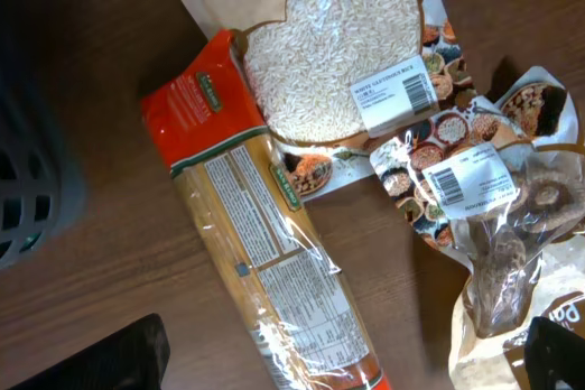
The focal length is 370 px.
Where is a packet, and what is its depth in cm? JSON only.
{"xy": [281, 278], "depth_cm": 23.6}
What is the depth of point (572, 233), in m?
0.24
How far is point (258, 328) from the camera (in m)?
0.25
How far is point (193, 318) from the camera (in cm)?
29.0
